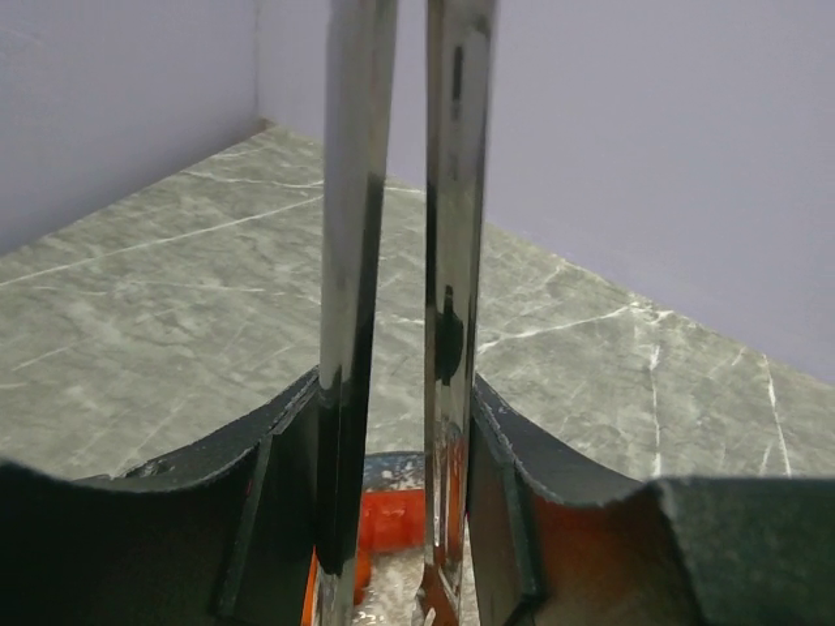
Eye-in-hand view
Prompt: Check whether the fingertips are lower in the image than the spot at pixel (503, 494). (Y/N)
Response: N

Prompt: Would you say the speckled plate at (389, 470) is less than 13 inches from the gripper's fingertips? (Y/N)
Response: Y

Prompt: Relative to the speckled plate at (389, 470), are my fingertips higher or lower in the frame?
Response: higher

